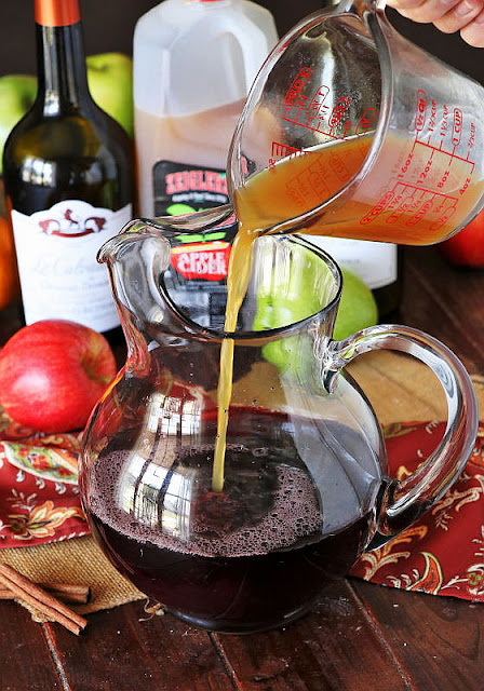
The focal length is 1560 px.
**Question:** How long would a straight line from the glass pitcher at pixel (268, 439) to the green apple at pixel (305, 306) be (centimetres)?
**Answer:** Going straight from the glass pitcher at pixel (268, 439) to the green apple at pixel (305, 306) covers 8.5 cm.

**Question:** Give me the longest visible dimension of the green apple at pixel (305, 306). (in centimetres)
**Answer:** Tip to tip, the green apple at pixel (305, 306) measures about 6.9 cm.

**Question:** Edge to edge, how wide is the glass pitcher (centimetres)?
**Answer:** Edge to edge, the glass pitcher spans 21.3 cm.

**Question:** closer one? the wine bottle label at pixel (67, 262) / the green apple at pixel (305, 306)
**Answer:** Measured from the camera, the closer of the wine bottle label at pixel (67, 262) and the green apple at pixel (305, 306) is the green apple.

